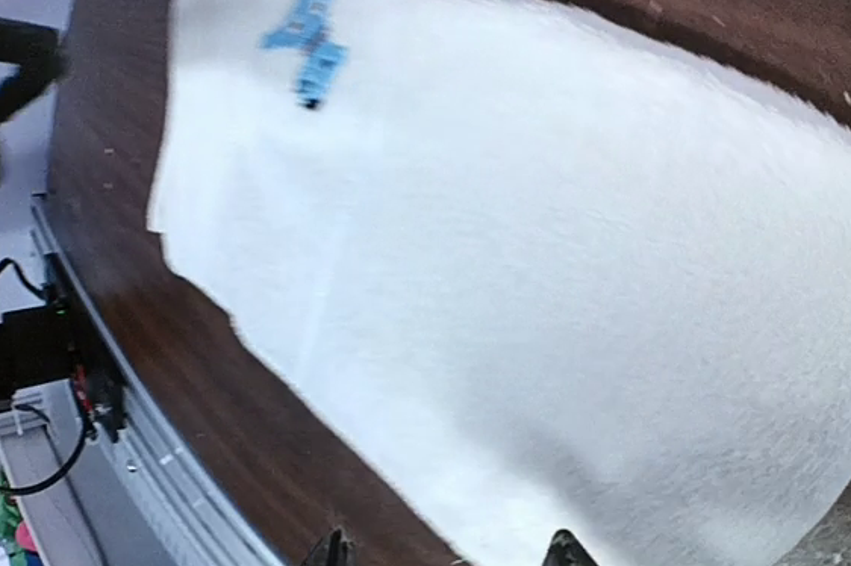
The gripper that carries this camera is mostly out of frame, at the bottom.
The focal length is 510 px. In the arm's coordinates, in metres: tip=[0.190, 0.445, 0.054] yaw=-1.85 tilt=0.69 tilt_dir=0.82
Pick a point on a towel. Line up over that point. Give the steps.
Towel: at (577, 276)
Spot straight below the gripper: (522, 492)
Offset right in the image ≈ 0.011 m
Offset up in the image ≈ 0.053 m
Image right, in the arm's axes = (cos(yaw), sin(yaw)) = (cos(-1.85), sin(-1.85)) = (-0.276, -0.961)
Image up, in the arm's axes = (-sin(yaw), cos(yaw)) = (0.961, -0.276)
Move = offset right × image right + offset up × image up = 0.011 × (-0.276, -0.961) + 0.053 × (0.961, -0.276) = (0.048, -0.025) m
New position = tip + move = (0.190, 0.445) + (0.048, -0.025) = (0.238, 0.420) m
Distance to move = √(0.048² + (-0.025)²) = 0.054 m
Lined up to begin with (within 0.02 m)? 0.054 ≥ 0.02, so no
